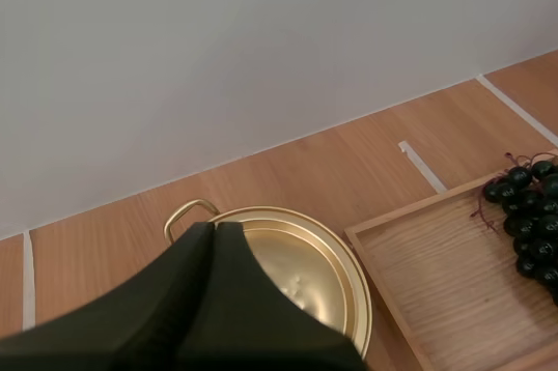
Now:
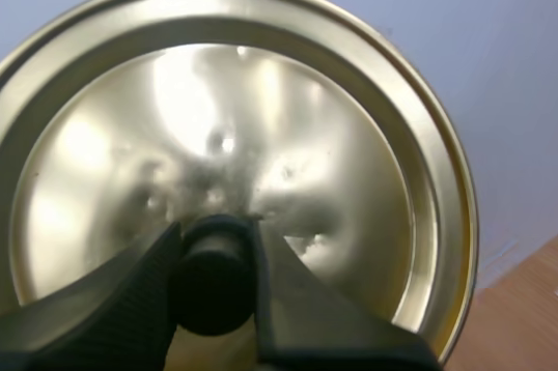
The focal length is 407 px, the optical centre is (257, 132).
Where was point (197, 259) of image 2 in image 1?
moved
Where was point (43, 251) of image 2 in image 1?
out of view
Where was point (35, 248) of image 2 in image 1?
out of view
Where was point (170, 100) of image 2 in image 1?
out of view
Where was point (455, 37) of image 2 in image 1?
out of view
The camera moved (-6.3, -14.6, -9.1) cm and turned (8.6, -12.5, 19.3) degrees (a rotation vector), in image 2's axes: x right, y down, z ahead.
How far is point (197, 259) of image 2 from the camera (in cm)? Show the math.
Match in image 1: it moved, so can't triangulate
Depth ≈ 10.7 cm
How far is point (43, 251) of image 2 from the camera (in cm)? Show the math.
Match in image 1: out of view, so can't triangulate
Depth ≈ 15.5 cm
